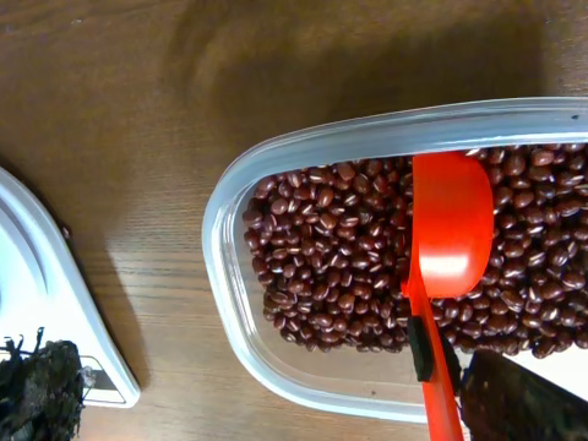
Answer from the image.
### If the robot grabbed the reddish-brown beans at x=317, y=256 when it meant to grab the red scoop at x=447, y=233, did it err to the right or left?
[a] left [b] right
a

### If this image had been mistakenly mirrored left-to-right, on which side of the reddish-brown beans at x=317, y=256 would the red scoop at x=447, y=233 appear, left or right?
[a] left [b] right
a

